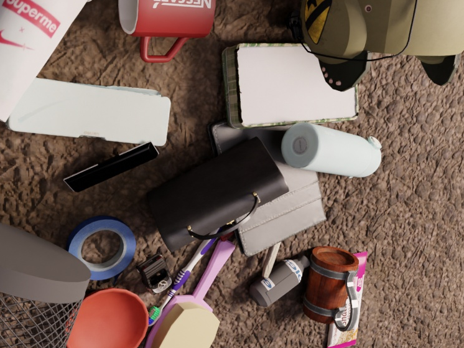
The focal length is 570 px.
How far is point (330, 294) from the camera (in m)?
0.917
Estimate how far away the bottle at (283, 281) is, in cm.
93.9
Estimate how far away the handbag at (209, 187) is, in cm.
72.1
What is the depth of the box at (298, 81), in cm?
81.4
